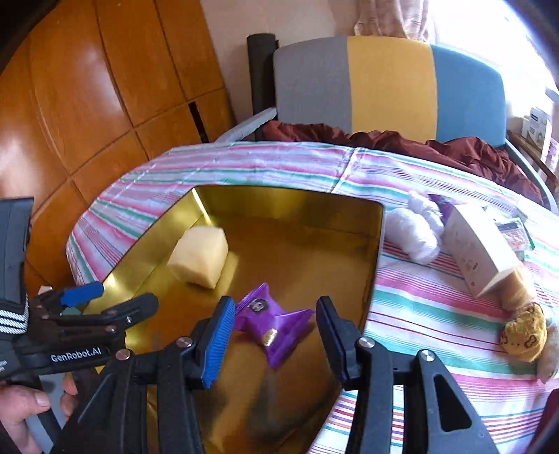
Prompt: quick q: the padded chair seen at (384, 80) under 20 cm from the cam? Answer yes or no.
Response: No.

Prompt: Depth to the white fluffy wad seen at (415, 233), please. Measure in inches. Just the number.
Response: 7.3

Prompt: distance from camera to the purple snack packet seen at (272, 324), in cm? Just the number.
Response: 15.6

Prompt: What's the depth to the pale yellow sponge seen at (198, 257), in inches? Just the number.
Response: 8.8

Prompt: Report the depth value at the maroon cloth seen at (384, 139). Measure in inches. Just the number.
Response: 15.1

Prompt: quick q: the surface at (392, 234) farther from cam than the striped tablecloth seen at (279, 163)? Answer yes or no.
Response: No.

